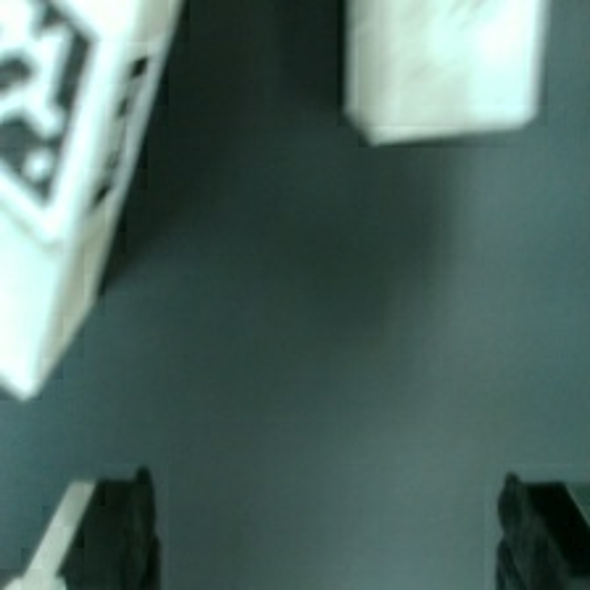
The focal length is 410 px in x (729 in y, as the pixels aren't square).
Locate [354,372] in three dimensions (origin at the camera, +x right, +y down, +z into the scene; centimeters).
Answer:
(1.6, 1.4, 12.3)

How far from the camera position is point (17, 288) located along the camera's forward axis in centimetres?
8.0

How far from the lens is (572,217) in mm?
121

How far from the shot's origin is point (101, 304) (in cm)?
11.2

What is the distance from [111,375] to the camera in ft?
0.382

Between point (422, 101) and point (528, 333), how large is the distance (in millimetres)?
72

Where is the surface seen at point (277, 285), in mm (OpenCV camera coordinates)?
(-6, -1, 116)

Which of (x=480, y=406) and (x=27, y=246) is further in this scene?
(x=480, y=406)

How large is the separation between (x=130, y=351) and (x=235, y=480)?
0.037 meters

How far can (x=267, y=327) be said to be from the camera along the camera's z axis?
0.118 meters

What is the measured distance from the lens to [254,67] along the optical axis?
10.5 centimetres

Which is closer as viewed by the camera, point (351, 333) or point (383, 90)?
point (383, 90)

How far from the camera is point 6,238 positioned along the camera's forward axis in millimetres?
78

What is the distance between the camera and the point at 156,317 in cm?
11.5

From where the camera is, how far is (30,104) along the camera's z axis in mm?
74

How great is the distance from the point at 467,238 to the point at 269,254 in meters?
0.056

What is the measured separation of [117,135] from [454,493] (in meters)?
0.114

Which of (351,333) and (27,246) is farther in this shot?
(351,333)

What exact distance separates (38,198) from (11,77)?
12 millimetres

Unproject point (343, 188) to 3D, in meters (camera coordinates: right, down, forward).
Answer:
(0.012, -0.016, 0.113)

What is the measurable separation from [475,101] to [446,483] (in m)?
0.078
